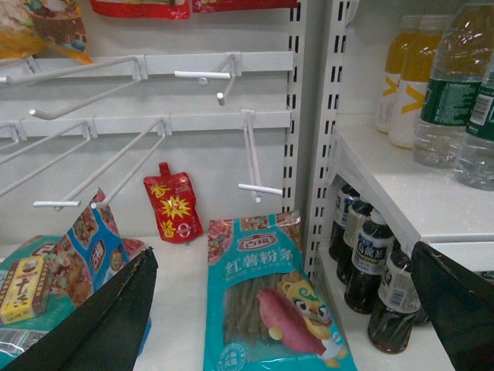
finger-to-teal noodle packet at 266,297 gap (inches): 15.9
